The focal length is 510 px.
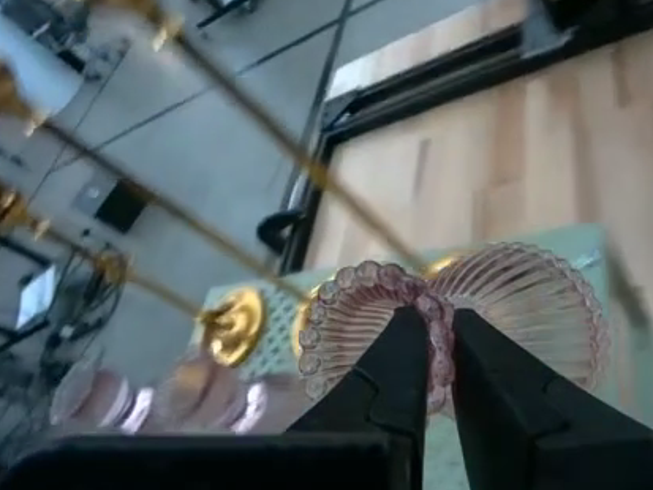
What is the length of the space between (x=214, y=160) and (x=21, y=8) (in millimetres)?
2808

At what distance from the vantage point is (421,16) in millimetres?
2492

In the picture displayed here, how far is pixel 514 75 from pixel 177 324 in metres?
2.100

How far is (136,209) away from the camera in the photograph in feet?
10.703

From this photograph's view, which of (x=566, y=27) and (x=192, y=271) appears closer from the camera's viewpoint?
(x=566, y=27)

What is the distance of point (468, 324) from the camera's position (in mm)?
93

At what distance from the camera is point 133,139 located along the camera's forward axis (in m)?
4.047

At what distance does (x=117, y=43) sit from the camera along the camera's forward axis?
16.634 ft

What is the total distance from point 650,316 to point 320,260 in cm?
35.3

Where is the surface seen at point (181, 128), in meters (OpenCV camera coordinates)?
(-0.970, -0.789, 3.605)

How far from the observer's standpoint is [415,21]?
8.225ft

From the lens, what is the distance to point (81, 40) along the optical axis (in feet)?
15.958

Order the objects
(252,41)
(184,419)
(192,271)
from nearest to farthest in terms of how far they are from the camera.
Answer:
(184,419) < (192,271) < (252,41)

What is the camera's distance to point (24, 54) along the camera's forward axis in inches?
183.81

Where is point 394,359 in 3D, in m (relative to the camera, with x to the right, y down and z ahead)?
(0.011, 0.018, 0.079)

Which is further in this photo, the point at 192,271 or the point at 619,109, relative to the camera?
the point at 192,271

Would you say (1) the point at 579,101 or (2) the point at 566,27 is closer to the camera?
(2) the point at 566,27

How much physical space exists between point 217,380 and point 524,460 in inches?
8.16

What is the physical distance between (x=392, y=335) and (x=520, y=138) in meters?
0.465

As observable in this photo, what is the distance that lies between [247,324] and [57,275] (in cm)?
307.3

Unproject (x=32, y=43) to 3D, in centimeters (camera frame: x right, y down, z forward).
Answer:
(-248.6, -172.4, 466.6)

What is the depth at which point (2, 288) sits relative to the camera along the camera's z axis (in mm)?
3555

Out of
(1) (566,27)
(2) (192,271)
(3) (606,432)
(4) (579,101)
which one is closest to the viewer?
(3) (606,432)
